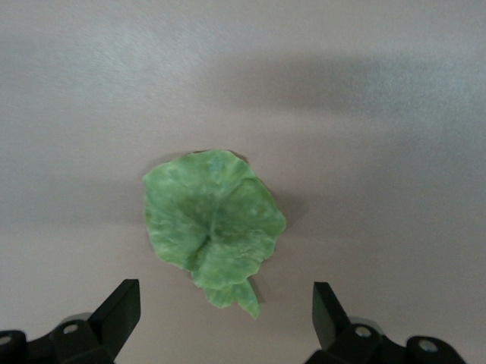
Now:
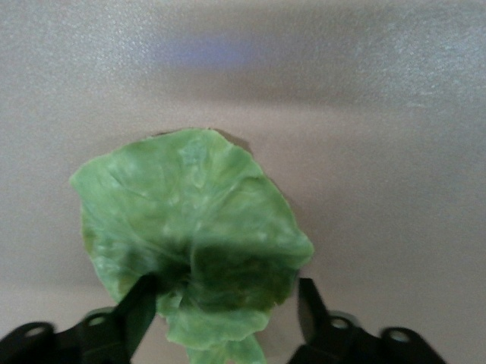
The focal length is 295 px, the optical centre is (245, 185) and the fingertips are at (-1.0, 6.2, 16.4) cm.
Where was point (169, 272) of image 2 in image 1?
[198, 236]
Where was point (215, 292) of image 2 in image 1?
[226, 249]
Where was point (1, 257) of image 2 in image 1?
[90, 227]
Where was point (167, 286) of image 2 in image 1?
[195, 247]
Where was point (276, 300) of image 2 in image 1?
[264, 255]
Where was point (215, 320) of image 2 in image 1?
[225, 268]
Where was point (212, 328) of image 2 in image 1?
[223, 275]
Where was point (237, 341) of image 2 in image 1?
[239, 285]
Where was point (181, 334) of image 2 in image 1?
[203, 279]
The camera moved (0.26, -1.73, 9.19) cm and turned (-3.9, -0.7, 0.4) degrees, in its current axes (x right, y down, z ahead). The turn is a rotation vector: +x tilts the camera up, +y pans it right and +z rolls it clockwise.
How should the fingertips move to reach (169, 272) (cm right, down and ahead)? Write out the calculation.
Match in image 1: (198, 236)
Lens distortion: small
Without the rotation = (198, 236) rotated by (3.9, 0.7, -0.4) degrees = (202, 216)
Disparity in y = 216 − 272 = -56 px
Pixels from centre = 216 − 185 = 31 px
Depth = (focal length × move down − pixels from centre × move ahead) / disparity = (295 × (-1.73) − 31 × 9.19) / (-56) = (-510.35 − 284.89) / (-56) = -795.24 / (-56) = 14.2 cm
Right of the camera = (x − centre x) × depth / focal length = (169 − 245) × 14.2 / 295 = -3.7 cm
Down from the camera = (y − centre y) × depth / focal length = (272 − 185) × 14.2 / 295 = 4.2 cm
From the fingertips = (right, down, depth) − fingertips = (-3.7, 4.2, 14.2) − (-1.0, 6.2, 16.4) = (-2.7, -2.0, -2.2) cm
If I closed now, would that point be between the fingertips? no
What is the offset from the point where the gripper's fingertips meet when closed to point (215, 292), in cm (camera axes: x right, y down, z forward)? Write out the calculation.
Match in image 1: (226, 249)
Lens distortion: small
Without the rotation = (226, 249) rotated by (3.9, 0.7, -0.4) degrees = (230, 228)
Disparity in y = 228 − 292 = -64 px
Pixels from centre = 228 − 185 = 43 px
Depth = (focal length × move down − pixels from centre × move ahead) / disparity = (295 × (-1.73) − 43 × 9.19) / (-64) = (-510.35 − 395.17) / (-64) = -905.52 / (-64) = 14.1 cm
Right of the camera = (x − centre x) × depth / focal length = (215 − 245) × 14.1 / 295 = -1.4 cm
Down from the camera = (y − centre y) × depth / focal length = (292 − 185) × 14.1 / 295 = 5.1 cm
From the fingertips = (right, down, depth) − fingertips = (-1.4, 5.1, 14.1) − (-1.0, 6.2, 16.4) = (-0.4, -1.1, -2.3) cm
If I closed now, would that point be between the fingertips? maybe
